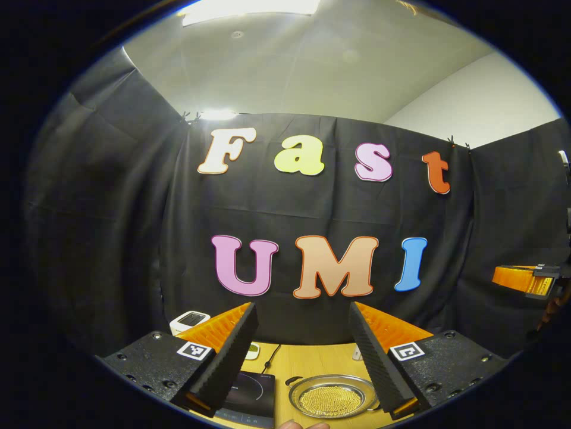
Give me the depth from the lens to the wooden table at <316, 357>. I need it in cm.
58.3 cm

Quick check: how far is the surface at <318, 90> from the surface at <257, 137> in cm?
153.1 cm

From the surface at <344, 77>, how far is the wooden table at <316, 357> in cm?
250.9 cm

